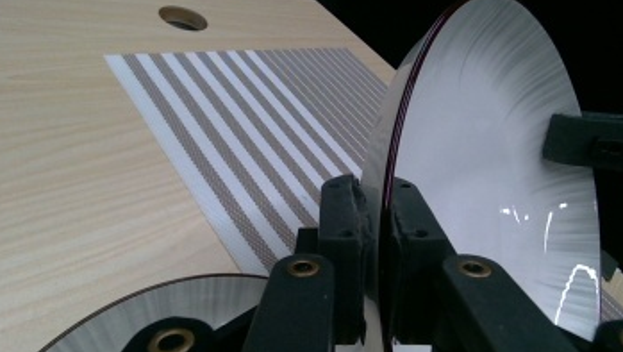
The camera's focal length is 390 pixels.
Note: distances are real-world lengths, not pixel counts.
[INFO] Euclidean point 377,293–point 441,258: 1.5 cm
[INFO] Euclidean point 127,8–point 390,206: 40.9 cm
[INFO] Euclidean point 59,331–point 591,213: 26.5 cm
[INFO] point 327,125 depth value: 38.0 cm
[INFO] nearer the camera, point 59,331 or point 390,206: point 390,206
[INFO] point 441,258 depth (from camera): 7.5 cm
[INFO] point 127,8 observed depth: 39.8 cm
[INFO] depth reading for point 591,213: 18.7 cm
